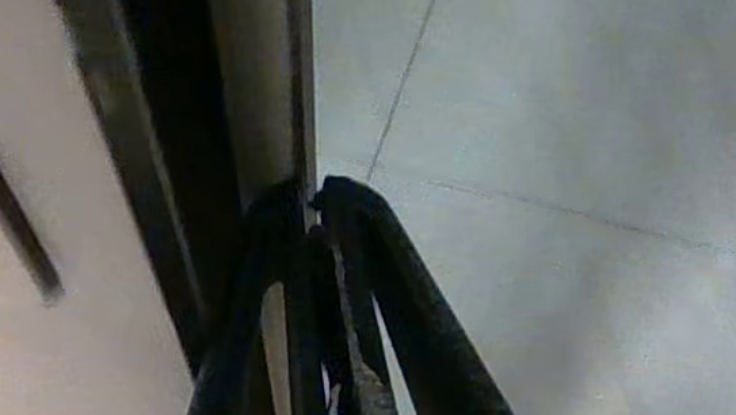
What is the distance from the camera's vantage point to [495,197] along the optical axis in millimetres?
1167

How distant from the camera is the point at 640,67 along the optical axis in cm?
125.1

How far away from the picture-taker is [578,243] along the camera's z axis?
1.13 meters

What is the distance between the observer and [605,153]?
1.19m

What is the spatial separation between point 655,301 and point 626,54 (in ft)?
1.18

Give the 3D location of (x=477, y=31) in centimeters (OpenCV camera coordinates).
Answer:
(15.1, -24.8, 129.0)

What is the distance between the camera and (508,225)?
1148mm

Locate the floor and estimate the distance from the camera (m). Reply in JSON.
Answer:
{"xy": [655, 152], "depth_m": 1.190}

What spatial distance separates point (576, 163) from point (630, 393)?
1.004 ft

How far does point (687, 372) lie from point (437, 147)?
412mm

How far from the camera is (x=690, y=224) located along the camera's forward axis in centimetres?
114.6

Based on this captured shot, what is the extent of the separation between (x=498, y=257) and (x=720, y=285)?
0.846 feet

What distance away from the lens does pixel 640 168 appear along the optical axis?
1180 mm

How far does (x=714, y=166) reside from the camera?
3.875 feet

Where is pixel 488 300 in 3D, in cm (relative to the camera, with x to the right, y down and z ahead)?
(14.4, 11.6, 110.2)
